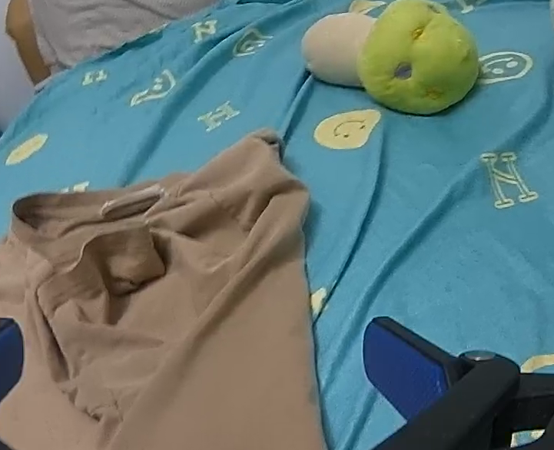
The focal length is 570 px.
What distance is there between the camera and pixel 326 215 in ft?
1.396

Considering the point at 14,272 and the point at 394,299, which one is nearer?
the point at 394,299

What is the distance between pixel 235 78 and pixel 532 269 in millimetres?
496

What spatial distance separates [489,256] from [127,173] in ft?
1.283

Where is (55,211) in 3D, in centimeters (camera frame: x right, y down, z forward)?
(-20.5, -1.2, 50.5)

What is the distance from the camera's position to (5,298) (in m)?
0.430

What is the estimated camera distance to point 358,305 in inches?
12.88

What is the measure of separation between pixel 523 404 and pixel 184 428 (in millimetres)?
231

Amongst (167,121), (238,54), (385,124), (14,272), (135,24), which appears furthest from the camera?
(135,24)

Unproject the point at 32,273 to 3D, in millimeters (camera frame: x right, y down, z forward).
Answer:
(-199, 42, 438)

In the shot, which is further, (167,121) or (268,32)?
(268,32)

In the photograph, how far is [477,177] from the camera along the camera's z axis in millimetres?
415

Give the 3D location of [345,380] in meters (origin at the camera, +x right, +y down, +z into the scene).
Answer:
(0.037, 0.081, 0.290)

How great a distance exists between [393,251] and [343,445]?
140 mm

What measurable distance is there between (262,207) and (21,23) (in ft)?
3.068

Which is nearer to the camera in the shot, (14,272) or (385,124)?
(14,272)

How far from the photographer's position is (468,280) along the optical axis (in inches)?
13.06

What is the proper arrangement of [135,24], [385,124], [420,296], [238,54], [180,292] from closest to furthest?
1. [420,296]
2. [180,292]
3. [385,124]
4. [238,54]
5. [135,24]

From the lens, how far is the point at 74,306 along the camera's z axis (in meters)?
0.388

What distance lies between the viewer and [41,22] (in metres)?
1.026

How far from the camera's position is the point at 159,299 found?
386 mm

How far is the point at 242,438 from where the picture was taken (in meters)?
0.270

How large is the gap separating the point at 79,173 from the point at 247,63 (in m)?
0.274
